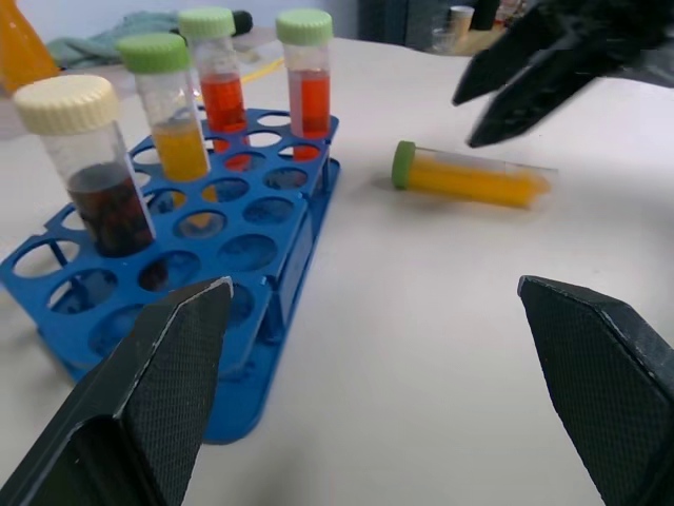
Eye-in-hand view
In this photo, of pixel (249, 58) and pixel (219, 93), the more distant one is pixel (249, 58).
Comparing pixel (88, 81) with pixel (296, 231), the object at greater depth is pixel (296, 231).
The distance between the lens and pixel (603, 477) is 7.1 centimetres.
Pixel (520, 88) appears at a camera distance of 21.4 centimetres.
Measured from the camera, pixel (597, 32) is 19.8 centimetres away.
